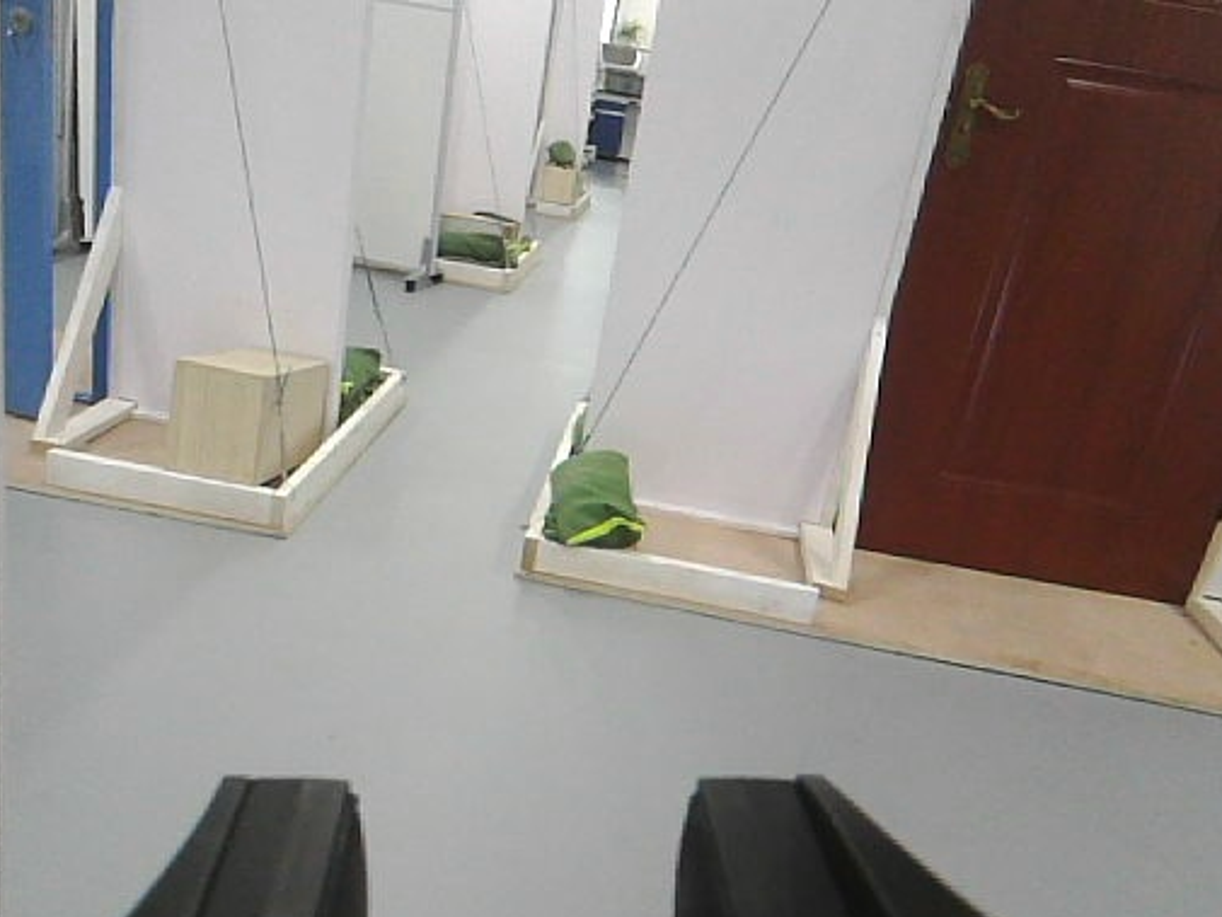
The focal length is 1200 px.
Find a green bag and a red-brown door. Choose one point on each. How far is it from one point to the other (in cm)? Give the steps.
Green bag: pixel (596, 502), depth ≈ 258.3 cm
Red-brown door: pixel (1131, 291), depth ≈ 273.5 cm
Offset in the image plane ≈ 131.2 cm
Depth offset = 273.5 − 258.3 = 15.2 cm
Total distance = √(offset in the image plane² + depth offset²) = √(131.2² + 15.2²) = 132.1 cm
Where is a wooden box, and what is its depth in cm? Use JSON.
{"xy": [248, 412], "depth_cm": 266.0}
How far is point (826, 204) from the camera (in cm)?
274.3
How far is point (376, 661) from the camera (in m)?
2.149
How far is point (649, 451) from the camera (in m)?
3.012
